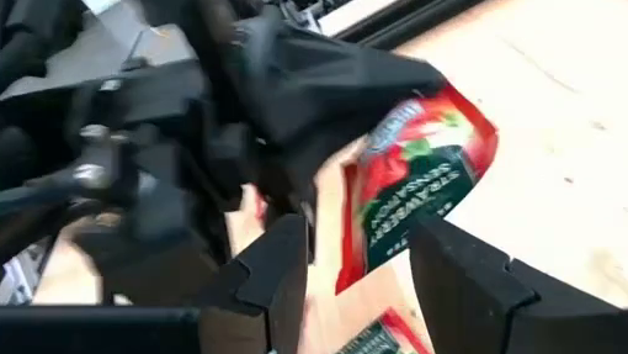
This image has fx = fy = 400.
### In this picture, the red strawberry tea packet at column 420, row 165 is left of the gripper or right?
right

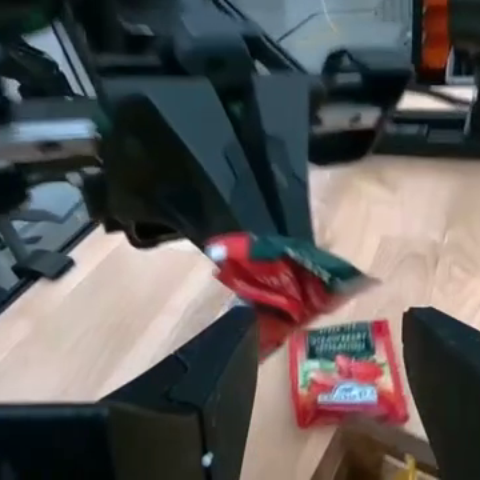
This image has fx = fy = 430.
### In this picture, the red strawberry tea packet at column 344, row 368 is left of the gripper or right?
right

